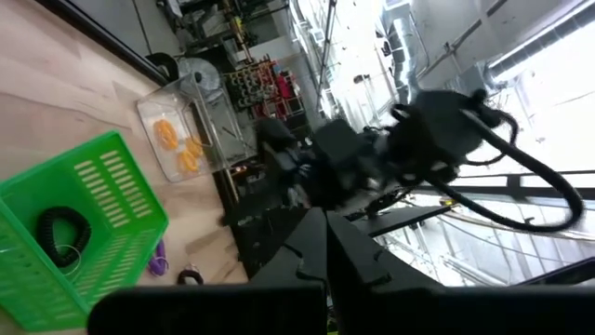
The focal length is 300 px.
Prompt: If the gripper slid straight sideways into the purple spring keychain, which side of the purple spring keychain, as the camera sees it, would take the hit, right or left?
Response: right

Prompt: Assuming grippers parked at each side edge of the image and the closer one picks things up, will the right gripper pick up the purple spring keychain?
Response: no

